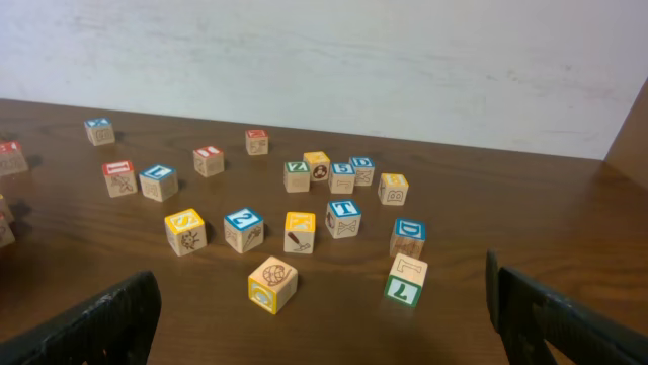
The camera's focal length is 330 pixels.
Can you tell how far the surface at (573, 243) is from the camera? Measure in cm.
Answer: 40.3cm
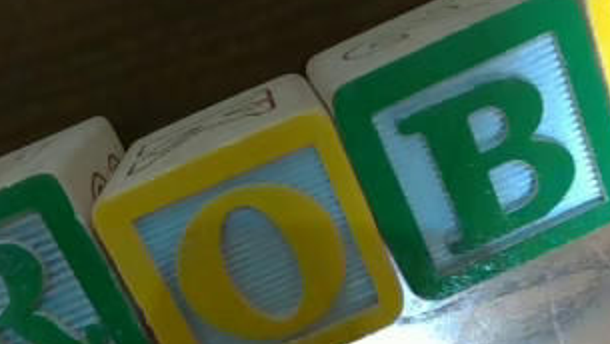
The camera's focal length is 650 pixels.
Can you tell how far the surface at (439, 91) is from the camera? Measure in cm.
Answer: 7.3cm
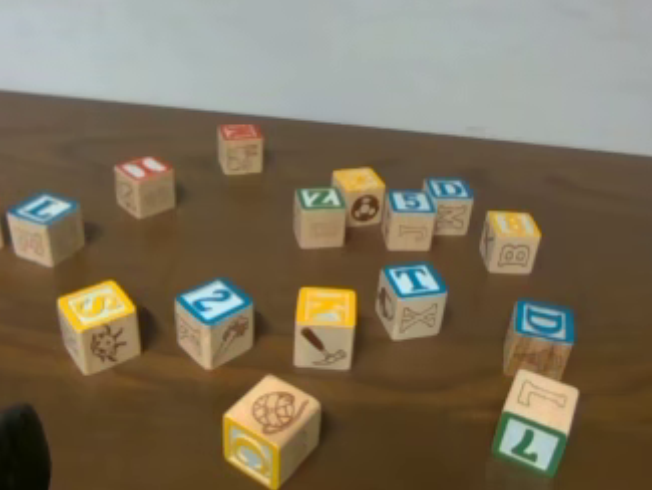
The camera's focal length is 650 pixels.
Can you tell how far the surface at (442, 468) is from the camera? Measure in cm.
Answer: 29.5cm
